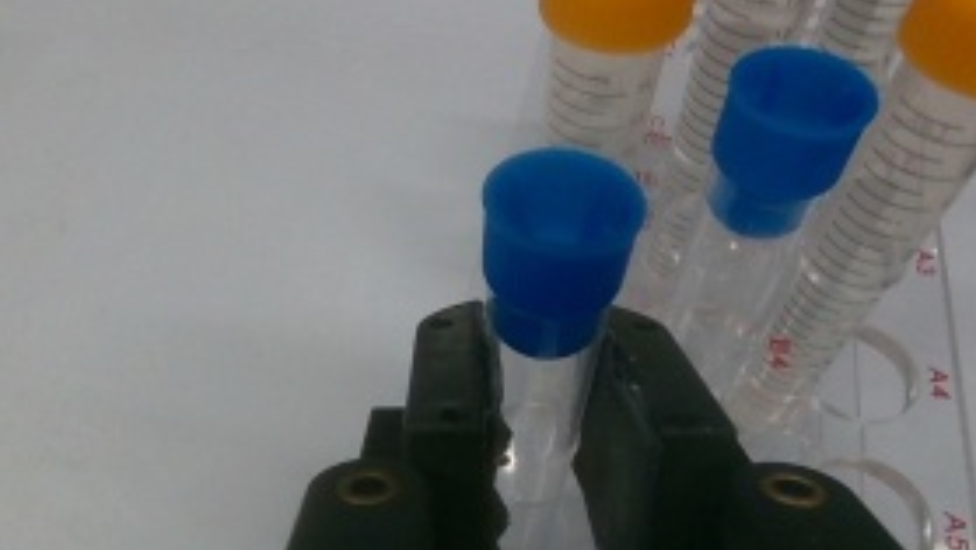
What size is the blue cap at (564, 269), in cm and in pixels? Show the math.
Real size ≈ 2.0 cm
Edge pixels: (564, 152), (564, 355)
Size in the image = 355 - 152 = 203 px
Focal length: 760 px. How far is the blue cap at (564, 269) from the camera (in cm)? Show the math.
Depth = focal length · real size / size in the image = 760 · 2.0 / 203 = 7.5 cm
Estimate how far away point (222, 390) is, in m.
0.200
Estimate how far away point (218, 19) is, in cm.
28.8
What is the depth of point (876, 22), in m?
0.141
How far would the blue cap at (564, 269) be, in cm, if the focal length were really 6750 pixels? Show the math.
Depth = focal length · real size / size in the image = 6750 · 2.0 / 203 = 66.5 cm
